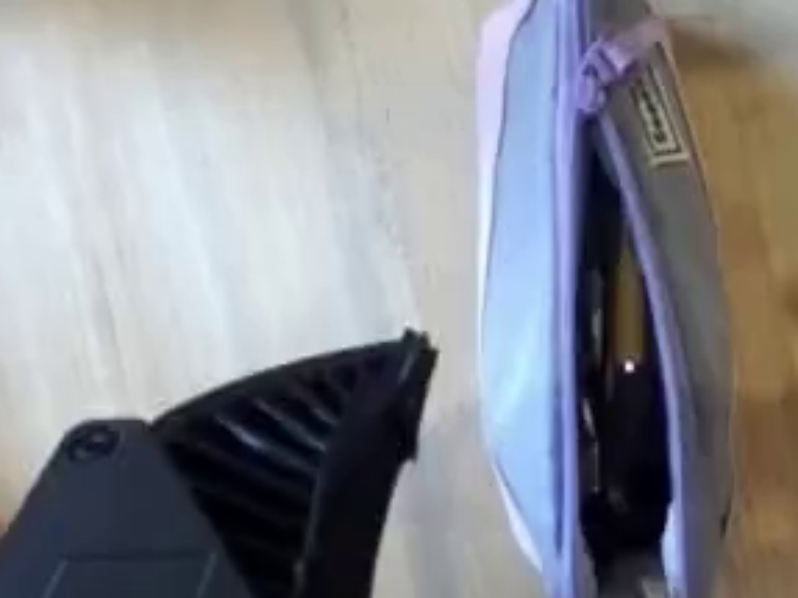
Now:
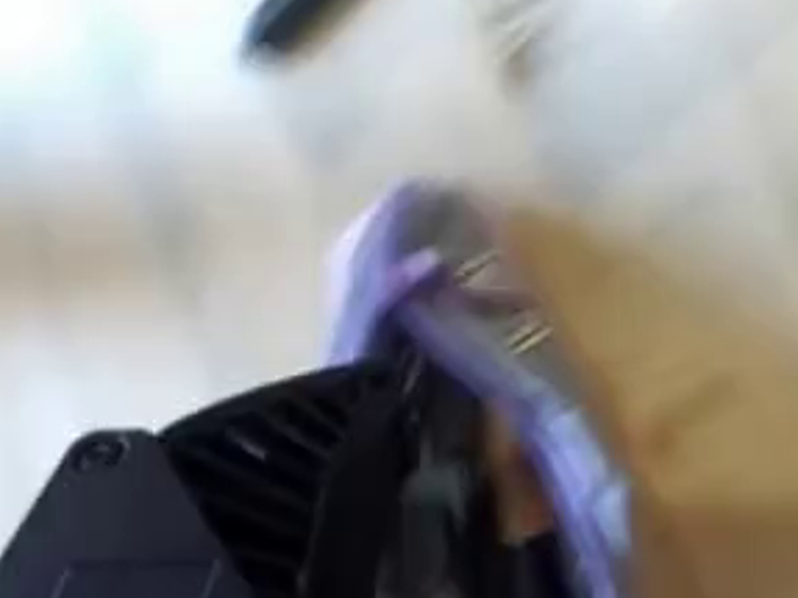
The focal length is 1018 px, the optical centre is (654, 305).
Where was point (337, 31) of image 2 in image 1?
out of view
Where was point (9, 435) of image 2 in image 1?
[99, 166]
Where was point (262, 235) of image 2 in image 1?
[403, 1]
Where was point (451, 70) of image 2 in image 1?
out of view
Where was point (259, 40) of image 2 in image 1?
out of view
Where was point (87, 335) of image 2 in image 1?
[198, 74]
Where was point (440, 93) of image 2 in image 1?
out of view
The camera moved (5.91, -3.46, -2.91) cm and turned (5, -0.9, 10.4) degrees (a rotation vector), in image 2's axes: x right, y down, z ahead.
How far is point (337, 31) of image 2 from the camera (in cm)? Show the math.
In image 1: out of view, so can't triangulate
Depth ≈ 44.4 cm
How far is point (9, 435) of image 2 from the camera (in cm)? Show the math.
In image 1: (99, 166)
Lens distortion: small
Corrected for the turn = (99, 166) rotated by (-5, 0.9, -10.4) degrees = (114, 355)
Parallax in x = 114 - 9 = 105 px
Pixels from centre = 114 - 654 = -540 px
Depth = (focal length · move right - pixels from centre · move ahead) / parallax = (1018 · 5.91 - (-540) · (-2.91)) / 105 = (6016.38 - 1571.4) / 105 = 4444.98 / 105 = 42.3 cm
